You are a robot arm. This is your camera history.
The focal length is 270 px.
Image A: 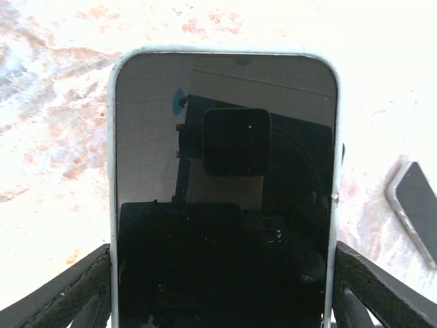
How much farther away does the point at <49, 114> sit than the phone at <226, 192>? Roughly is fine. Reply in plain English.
From the camera, the point at <49, 114> is more distant than the phone at <226, 192> by 0.11 meters.
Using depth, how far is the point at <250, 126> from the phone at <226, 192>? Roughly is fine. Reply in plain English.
The distance separating the point at <250, 126> and the phone at <226, 192> is roughly 0.02 meters.
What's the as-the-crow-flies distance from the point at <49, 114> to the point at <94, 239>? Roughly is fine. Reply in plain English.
The distance of the point at <49, 114> from the point at <94, 239> is about 0.10 meters.
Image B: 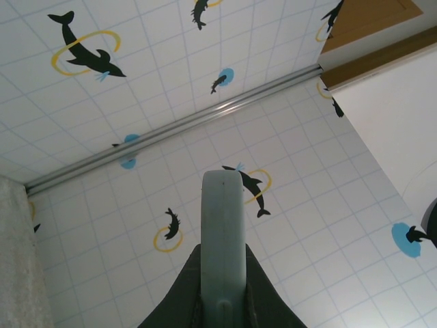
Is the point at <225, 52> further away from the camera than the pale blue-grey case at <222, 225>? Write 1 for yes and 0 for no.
1
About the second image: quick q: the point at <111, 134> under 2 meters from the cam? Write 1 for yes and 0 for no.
1
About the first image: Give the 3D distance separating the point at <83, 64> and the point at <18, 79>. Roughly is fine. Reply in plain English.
A straight line from the point at <83, 64> to the point at <18, 79> would be 0.04 meters long.
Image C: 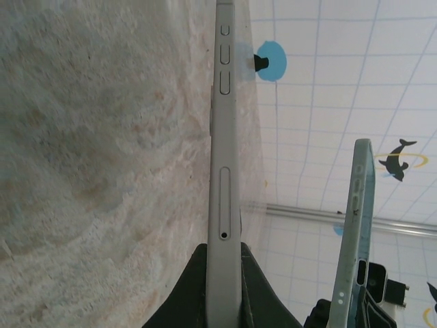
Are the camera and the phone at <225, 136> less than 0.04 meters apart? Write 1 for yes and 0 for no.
0
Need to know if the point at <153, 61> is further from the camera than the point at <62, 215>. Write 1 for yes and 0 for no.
1
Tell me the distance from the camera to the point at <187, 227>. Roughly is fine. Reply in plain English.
From the viewpoint of this photo, the point at <187, 227> is 0.25 meters away.
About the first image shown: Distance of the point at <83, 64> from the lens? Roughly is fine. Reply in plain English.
The distance between the lens and the point at <83, 64> is 0.20 meters.
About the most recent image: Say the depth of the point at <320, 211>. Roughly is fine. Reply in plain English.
Along the camera's viewing axis, the point at <320, 211> is 0.97 meters out.
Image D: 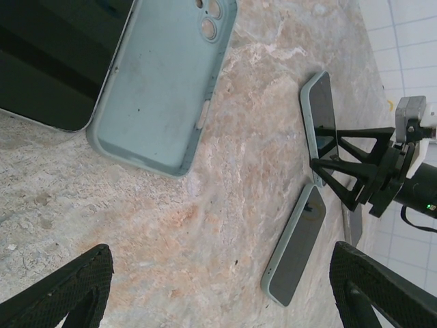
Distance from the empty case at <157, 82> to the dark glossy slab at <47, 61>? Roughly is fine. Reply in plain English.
The estimated distance from the empty case at <157, 82> to the dark glossy slab at <47, 61> is 0.07 meters.
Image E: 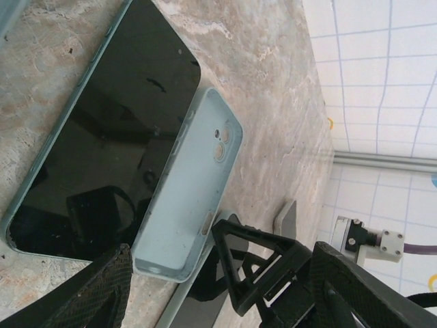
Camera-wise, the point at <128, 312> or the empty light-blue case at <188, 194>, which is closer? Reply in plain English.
Of the point at <128, 312> and the empty light-blue case at <188, 194>, the one in front from the camera's view is the point at <128, 312>.
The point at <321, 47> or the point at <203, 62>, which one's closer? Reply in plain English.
Of the point at <203, 62> and the point at <321, 47>, the camera is closer to the point at <203, 62>.
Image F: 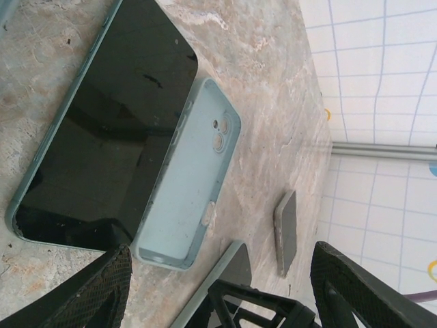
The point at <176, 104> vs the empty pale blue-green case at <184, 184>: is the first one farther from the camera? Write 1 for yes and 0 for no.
0
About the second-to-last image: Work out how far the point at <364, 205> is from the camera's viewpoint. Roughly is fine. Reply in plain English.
The camera is separated from the point at <364, 205> by 0.75 meters.
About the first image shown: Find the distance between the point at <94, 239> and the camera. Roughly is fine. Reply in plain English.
The depth at the point at <94, 239> is 0.19 meters.
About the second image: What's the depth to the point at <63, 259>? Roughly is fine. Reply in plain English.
The point at <63, 259> is at a depth of 0.71 meters.
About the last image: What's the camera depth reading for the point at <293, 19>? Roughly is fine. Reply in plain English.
In camera coordinates, the point at <293, 19> has a depth of 0.39 meters.
